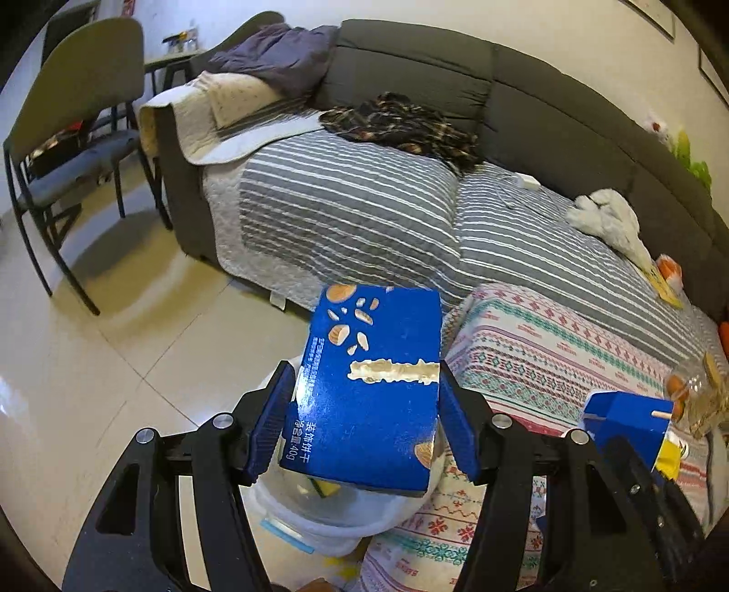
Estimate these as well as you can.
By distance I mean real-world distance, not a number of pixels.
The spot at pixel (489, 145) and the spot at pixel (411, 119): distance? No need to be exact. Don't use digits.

Twenty-seven centimetres

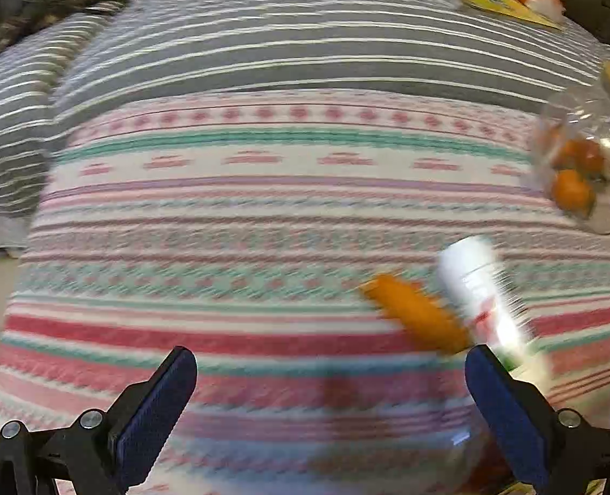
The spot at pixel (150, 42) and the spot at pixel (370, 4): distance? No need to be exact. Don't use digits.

Twenty-four centimetres

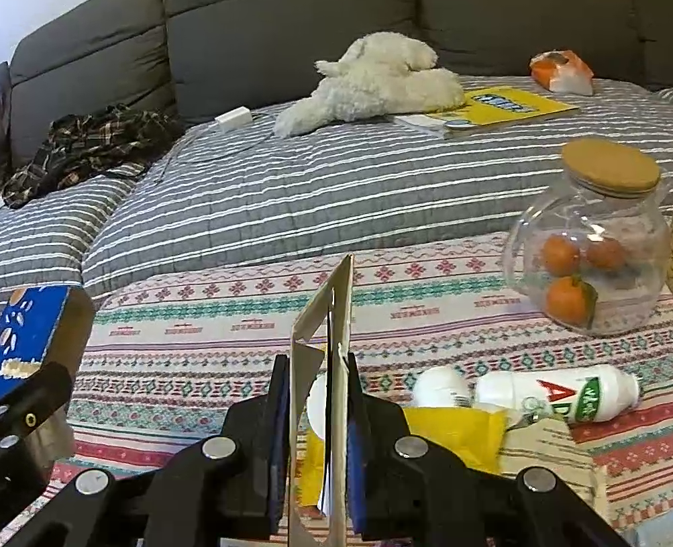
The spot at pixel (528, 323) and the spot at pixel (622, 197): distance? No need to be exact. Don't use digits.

Thirteen centimetres

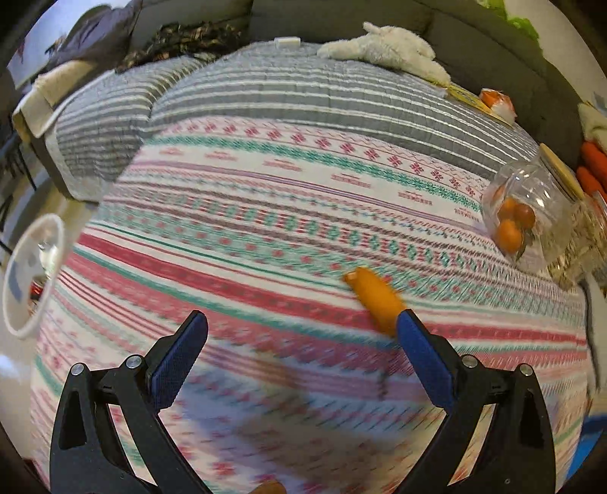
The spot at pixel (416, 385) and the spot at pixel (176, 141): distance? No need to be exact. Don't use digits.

Thirty-five centimetres

